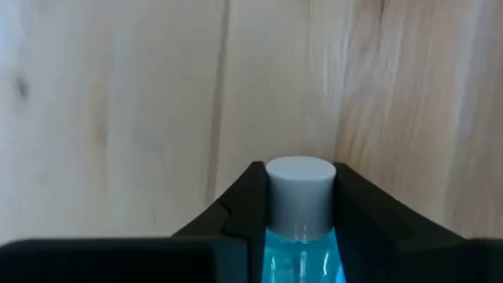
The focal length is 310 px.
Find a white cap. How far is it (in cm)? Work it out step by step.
Location: (302, 174)
Opposite edges: (301, 156), (301, 240)
Size in pixels = 240 - 156 = 84 px
Real size ~ 2.6 cm
Depth = focal length * real size / size in pixels = 310 * 2.6 / 84 = 9.6 cm
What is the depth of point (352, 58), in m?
0.109
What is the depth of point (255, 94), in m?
0.112
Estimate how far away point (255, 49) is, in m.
0.110
